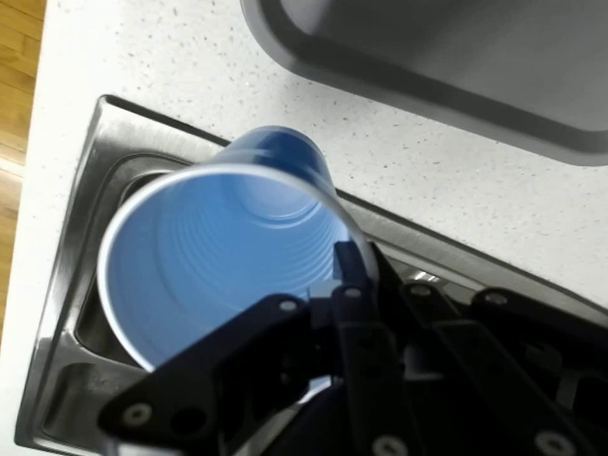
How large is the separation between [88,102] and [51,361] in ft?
1.168

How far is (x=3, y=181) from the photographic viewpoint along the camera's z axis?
5.001ft

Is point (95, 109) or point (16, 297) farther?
point (16, 297)

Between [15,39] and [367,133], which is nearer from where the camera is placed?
[367,133]

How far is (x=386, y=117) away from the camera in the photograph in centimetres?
31.6

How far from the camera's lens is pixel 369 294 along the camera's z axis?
12.9 cm

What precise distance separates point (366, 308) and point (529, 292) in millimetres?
362

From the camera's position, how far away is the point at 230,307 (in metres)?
0.197

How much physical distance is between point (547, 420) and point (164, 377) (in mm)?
69

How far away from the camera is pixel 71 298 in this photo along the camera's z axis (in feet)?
1.471

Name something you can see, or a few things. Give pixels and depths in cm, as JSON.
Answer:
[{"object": "blue cup", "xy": [220, 246], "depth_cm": 21.4}]

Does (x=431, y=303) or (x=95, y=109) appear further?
(x=95, y=109)

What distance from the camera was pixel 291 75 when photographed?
0.966ft

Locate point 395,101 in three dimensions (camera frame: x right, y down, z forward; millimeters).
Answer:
(56, -79, 293)

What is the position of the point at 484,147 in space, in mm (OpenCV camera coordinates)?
(124, -56, 331)

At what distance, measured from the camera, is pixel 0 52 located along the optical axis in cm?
121.2

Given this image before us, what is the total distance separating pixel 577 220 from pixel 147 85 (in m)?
0.335

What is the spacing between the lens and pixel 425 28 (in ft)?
0.896
